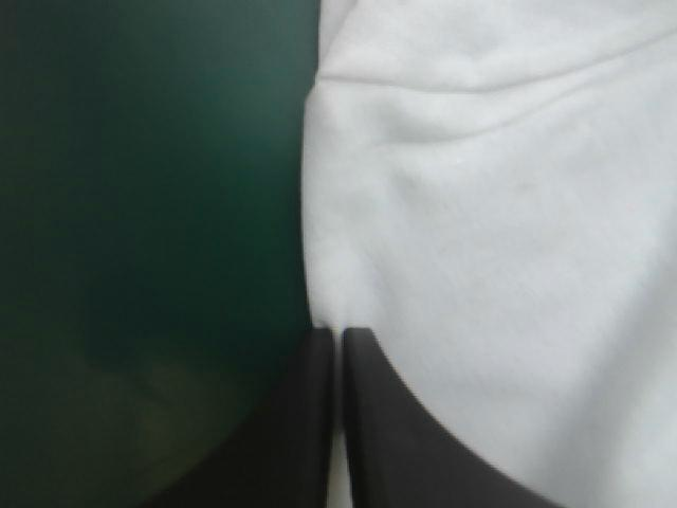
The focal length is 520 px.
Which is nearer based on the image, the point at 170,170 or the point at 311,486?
the point at 311,486

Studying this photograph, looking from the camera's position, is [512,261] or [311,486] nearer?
[311,486]

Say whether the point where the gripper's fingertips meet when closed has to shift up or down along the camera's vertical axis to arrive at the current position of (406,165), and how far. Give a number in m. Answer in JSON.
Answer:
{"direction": "up", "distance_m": 0.046}

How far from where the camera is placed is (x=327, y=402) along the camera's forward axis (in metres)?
0.096

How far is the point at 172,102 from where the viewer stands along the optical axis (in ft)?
0.371

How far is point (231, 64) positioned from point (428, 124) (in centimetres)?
4.6

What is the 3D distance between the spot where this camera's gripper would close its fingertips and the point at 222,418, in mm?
30

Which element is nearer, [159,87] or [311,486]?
[311,486]

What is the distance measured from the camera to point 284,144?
0.379 feet

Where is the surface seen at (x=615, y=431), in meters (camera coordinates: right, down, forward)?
(0.068, 0.049, 0.128)

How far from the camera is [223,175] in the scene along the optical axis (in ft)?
0.377

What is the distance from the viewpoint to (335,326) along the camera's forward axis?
120mm

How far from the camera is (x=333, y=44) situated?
0.115 meters

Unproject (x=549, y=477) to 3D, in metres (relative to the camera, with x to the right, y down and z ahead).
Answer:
(0.052, 0.060, 0.128)

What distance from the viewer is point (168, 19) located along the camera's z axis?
11.1cm

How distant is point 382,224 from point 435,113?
2.8 centimetres

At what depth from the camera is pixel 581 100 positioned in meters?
0.126

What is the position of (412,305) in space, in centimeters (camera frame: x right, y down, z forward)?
(1.8, 1.8, 12.2)

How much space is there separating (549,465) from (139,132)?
123 millimetres

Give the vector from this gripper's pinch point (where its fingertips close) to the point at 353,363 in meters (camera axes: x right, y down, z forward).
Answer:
(0.002, -0.006, -0.022)

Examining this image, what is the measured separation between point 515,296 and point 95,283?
0.318ft

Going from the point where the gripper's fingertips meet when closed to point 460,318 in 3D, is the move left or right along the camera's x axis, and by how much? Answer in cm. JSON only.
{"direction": "right", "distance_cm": 2.8}

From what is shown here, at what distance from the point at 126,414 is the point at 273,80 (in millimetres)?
82

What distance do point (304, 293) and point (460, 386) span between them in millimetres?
44

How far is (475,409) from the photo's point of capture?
0.126 metres
